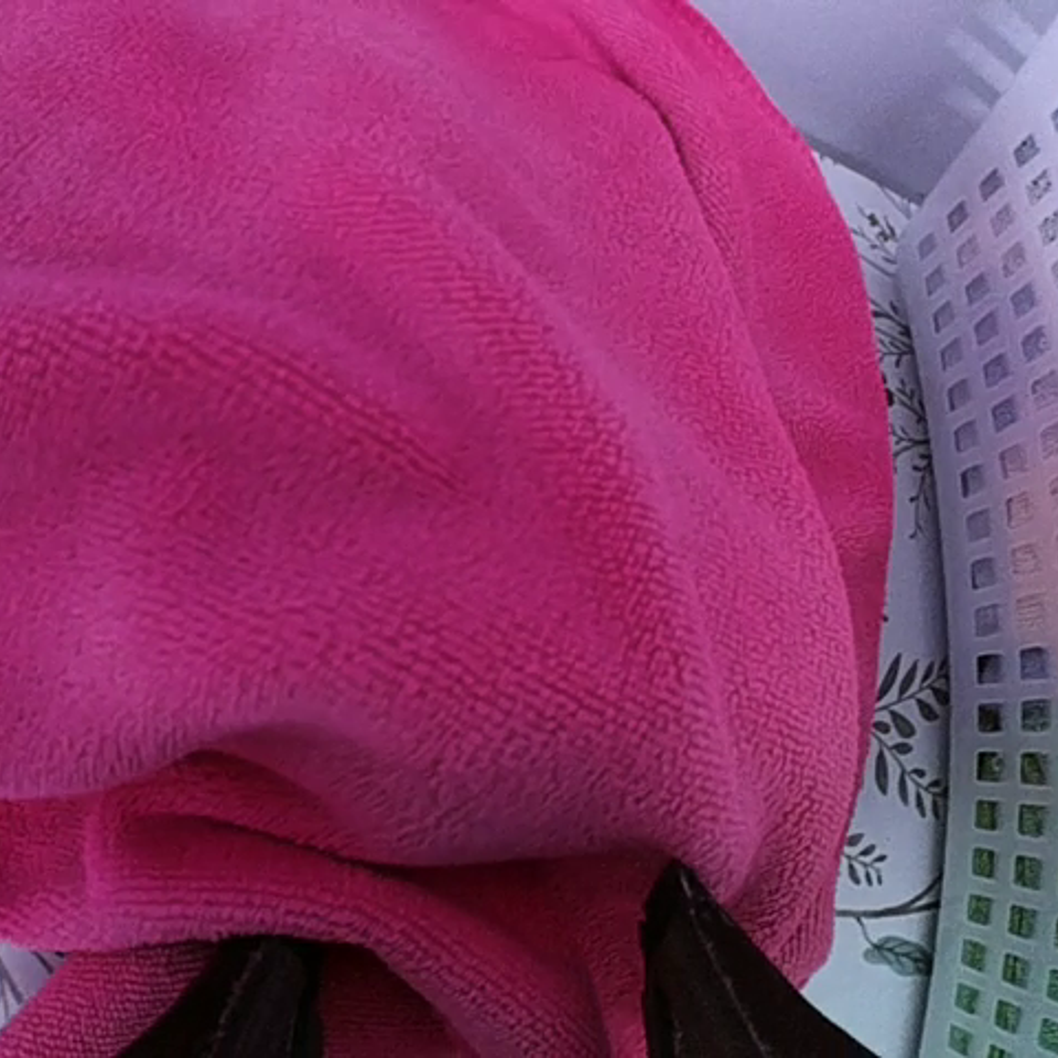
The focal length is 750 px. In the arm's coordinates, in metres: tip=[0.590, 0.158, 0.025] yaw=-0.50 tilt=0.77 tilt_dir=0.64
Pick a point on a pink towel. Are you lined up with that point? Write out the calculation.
Pink towel: at (329, 468)
Spot straight below the gripper: (483, 908)
Offset right in the picture ≈ -0.025 m
Offset up in the picture ≈ 0.051 m
Picture right, in the arm's axes = (cos(yaw), sin(yaw)) = (cos(-0.50), sin(-0.50)) = (0.878, -0.479)
Picture up, in the arm's axes = (-sin(yaw), cos(yaw)) = (0.479, 0.878)
Move = offset right * picture right + offset up * picture up = -0.025 * (0.878, -0.479) + 0.051 * (0.479, 0.878) = (0.002, 0.057) m
Goal = tip + move = (0.590, 0.158) + (0.002, 0.057) = (0.592, 0.215) m
Distance to move = sqrt(0.002^2 + 0.057^2) = 0.057 m
Lined up (within 0.02 m)? 0.057 >= 0.02, so no
